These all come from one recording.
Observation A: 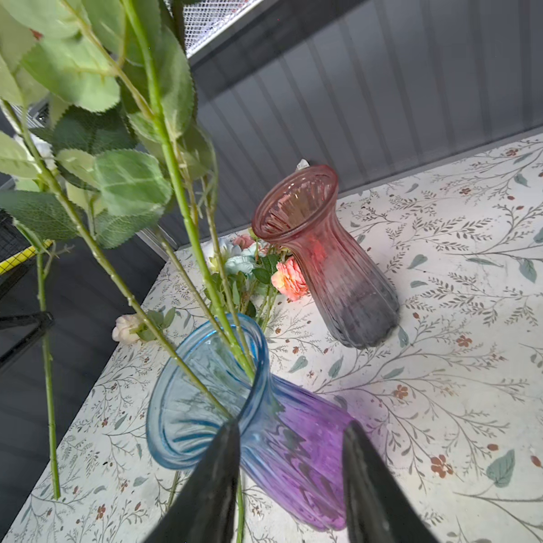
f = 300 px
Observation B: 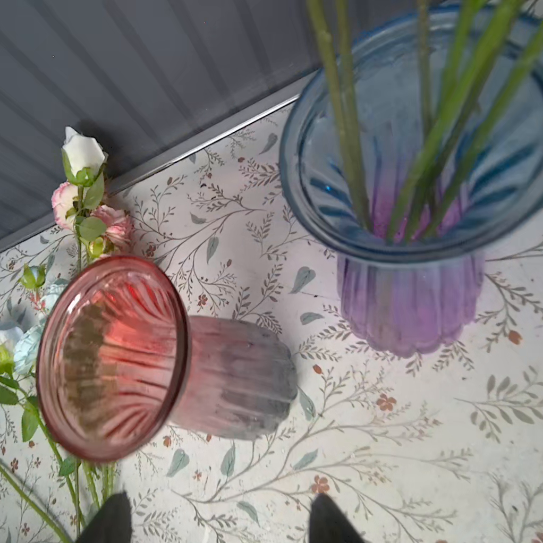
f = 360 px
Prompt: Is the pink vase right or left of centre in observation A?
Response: right

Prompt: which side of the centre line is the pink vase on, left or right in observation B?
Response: left

